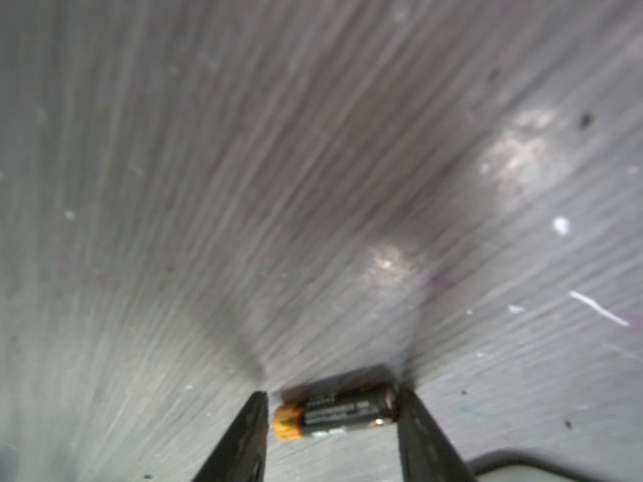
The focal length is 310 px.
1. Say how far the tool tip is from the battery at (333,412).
The battery at (333,412) is 0.2 cm away.
